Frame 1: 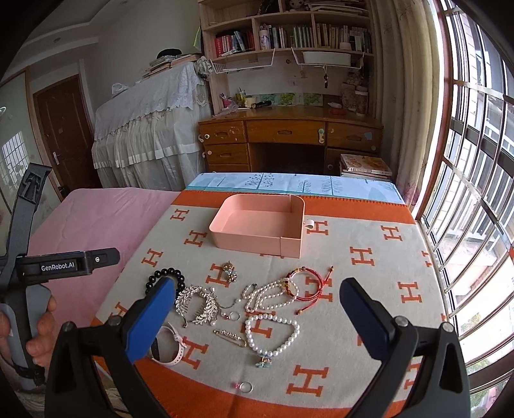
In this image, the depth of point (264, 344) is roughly 23.9 cm.
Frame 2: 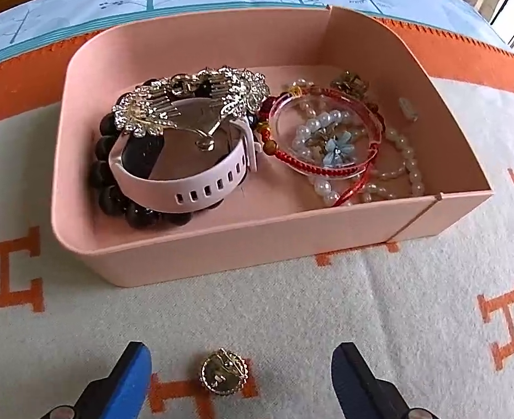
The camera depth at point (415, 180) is 17.0 cm.
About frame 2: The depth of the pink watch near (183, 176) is 12.3 cm.
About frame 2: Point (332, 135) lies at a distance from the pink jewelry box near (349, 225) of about 6.4 cm.
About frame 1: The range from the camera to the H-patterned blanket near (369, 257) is 32.6 cm.
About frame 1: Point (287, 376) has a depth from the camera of 19.8 cm.
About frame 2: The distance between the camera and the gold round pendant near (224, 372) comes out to 12.3 cm.
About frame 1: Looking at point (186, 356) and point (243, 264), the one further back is point (243, 264).
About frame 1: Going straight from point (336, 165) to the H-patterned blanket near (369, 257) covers 91.6 cm.
